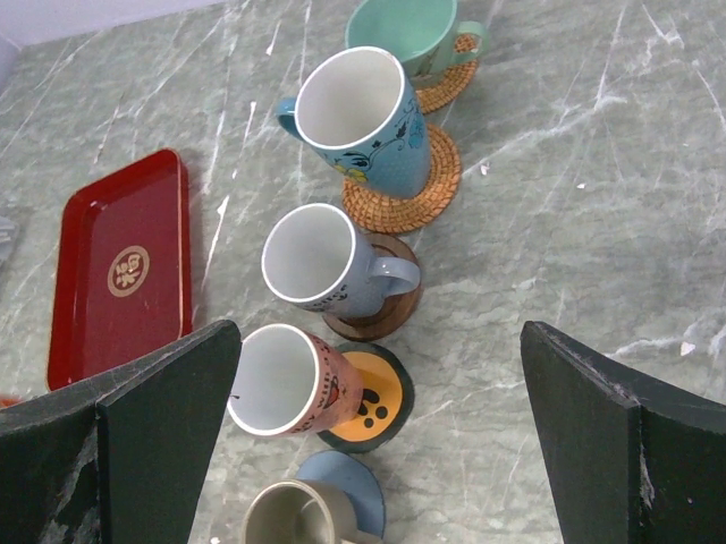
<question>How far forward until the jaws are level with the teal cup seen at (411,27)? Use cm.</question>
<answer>Approx. 35.1 cm.</answer>
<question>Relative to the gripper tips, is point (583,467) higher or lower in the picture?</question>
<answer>Lower.</answer>
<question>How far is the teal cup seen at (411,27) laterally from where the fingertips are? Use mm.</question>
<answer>Right 16 mm.</answer>
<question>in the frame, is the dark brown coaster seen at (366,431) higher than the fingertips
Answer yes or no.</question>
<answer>No.</answer>
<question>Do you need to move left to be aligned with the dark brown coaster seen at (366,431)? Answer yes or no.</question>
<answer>Yes.</answer>
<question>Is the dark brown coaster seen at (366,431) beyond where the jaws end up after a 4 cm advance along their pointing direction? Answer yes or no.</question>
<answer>Yes.</answer>
